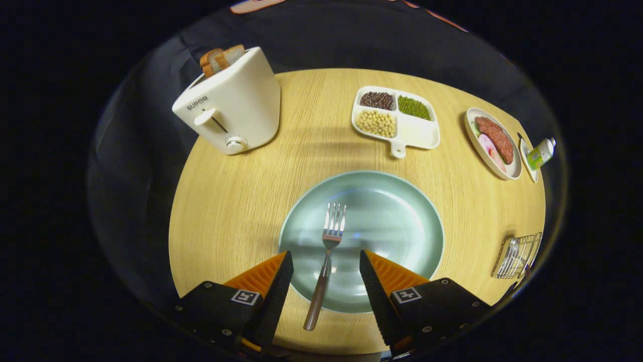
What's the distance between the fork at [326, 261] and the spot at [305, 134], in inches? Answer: 9.4 in.
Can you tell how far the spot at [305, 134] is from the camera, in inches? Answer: 11.1 in.
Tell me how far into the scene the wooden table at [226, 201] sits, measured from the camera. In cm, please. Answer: 25.4 cm.
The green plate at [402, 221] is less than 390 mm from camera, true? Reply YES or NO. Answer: YES.
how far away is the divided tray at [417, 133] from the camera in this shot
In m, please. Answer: 0.245 m.
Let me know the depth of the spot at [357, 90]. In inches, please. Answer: 12.3 in.
